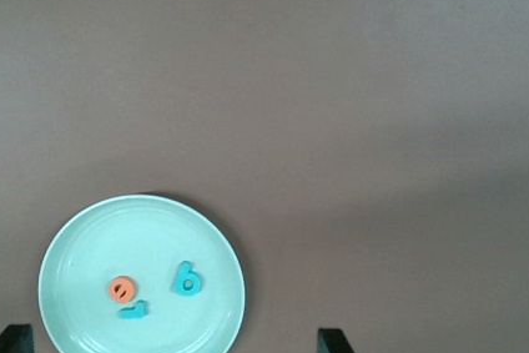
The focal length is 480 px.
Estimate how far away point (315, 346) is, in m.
0.491
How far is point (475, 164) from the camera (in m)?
0.461
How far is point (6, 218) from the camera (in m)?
0.483
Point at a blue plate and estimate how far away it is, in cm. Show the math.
Pixel: (151, 342)
Edges: (39, 293), (243, 293)
Span in pixels = 243 - 39 = 204 px
True span ≈ 19.8 cm
Depth = focal length × true span / span in pixels = 480 × 19.8 / 204 = 46.6 cm
